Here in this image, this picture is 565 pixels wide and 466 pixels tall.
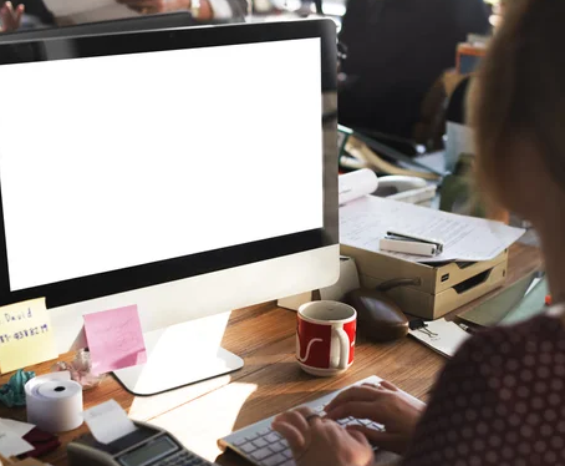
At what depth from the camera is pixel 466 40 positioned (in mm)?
3497

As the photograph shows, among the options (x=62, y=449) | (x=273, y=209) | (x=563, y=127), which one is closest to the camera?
(x=563, y=127)

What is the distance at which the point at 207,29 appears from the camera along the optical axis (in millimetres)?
1169

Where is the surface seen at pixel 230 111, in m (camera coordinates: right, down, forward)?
(-0.07, -0.17, 1.22)

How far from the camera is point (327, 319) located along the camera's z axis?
1327 mm

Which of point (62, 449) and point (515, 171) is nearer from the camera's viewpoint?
point (515, 171)

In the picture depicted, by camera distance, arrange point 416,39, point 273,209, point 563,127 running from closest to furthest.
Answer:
point 563,127 < point 273,209 < point 416,39

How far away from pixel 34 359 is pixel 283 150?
0.45 metres

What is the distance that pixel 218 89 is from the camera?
1.20 meters

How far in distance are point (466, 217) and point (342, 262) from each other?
0.34 m

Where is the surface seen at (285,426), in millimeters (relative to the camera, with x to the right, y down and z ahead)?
(4, 228, 1040)

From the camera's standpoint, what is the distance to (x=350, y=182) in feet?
5.75

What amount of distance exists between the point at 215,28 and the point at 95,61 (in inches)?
7.0

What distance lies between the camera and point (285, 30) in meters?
1.23

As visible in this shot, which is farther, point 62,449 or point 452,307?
point 452,307

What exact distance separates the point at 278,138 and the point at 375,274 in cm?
35

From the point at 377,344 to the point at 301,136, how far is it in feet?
1.14

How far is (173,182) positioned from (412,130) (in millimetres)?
2463

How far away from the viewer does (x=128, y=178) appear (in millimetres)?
1150

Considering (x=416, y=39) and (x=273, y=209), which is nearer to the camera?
(x=273, y=209)

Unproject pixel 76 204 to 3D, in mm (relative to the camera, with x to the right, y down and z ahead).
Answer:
(-258, -35, 1115)

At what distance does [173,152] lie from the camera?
1179 mm

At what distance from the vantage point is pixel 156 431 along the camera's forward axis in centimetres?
104
